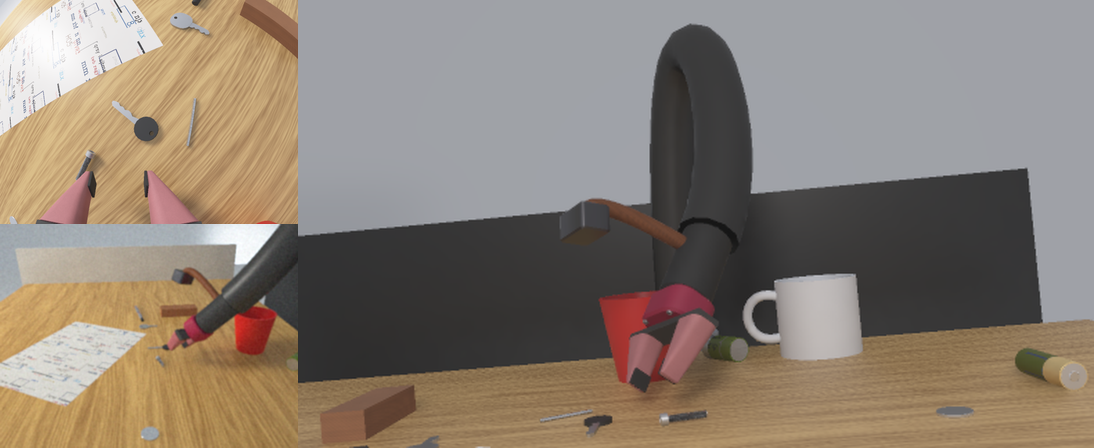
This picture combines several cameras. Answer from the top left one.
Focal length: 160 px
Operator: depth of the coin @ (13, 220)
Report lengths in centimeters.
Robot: ~13.5 centimeters
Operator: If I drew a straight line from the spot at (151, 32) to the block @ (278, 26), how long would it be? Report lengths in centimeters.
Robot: ~15.6 centimeters
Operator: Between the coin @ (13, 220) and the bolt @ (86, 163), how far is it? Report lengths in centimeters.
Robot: ~19.0 centimeters
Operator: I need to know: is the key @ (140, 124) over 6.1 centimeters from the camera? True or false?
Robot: True
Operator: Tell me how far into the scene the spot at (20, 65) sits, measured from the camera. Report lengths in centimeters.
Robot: ~19.1 centimeters
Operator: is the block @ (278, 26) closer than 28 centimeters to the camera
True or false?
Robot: True
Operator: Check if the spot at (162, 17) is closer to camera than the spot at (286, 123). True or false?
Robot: False
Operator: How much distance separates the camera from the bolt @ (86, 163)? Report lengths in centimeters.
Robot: ~13.5 centimeters
